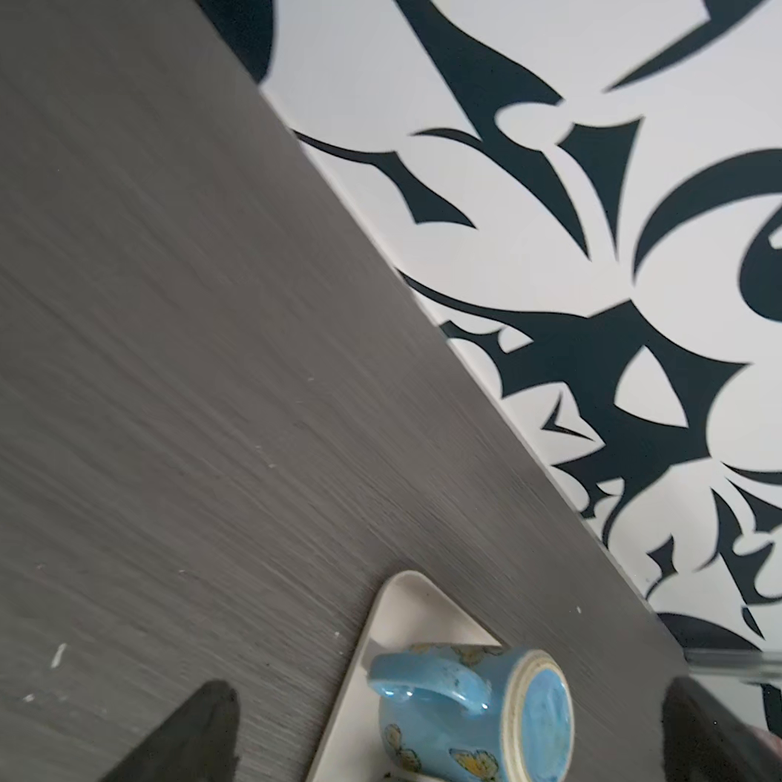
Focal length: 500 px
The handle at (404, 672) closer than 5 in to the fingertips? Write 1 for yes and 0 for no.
0

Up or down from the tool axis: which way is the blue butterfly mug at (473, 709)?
Down.

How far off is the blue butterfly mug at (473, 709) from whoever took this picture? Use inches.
Roughly 12 in.

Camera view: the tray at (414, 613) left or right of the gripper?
Left.

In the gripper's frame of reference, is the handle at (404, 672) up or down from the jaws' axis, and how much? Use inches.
Down 7 in.

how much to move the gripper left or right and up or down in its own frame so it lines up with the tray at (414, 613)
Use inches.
Left 1 in and down 9 in.

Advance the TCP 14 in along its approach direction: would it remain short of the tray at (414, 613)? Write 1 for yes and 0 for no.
0

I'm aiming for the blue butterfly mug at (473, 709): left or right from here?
Right.

